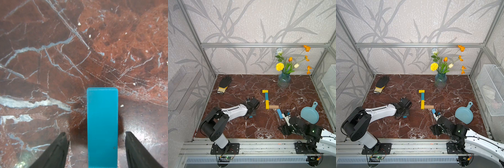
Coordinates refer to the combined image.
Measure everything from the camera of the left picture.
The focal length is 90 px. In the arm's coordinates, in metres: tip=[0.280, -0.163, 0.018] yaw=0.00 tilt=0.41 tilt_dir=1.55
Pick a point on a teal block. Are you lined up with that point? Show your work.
Teal block: pixel (102, 128)
Spot straight below the gripper: (95, 136)
Error right in the image ≈ 0.006 m
Error up in the image ≈ 0.011 m
Image right, in the arm's axes = (cos(yaw), sin(yaw)) = (cos(0.00), sin(0.00)) = (1.000, 0.000)
Image up, in the arm's axes = (-sin(yaw), cos(yaw)) = (0.000, 1.000)
Move = error right × image right + error up × image up = 0.006 × (1.000, 0.000) + 0.011 × (0.000, 1.000) = (0.006, 0.011) m
New position = tip + move = (0.280, -0.163) + (0.006, 0.011) = (0.286, -0.152) m
Distance to move = √(0.006² + 0.011²) = 0.013 m
Lined up (within 0.02 m)? 0.013 < 0.02, so yes
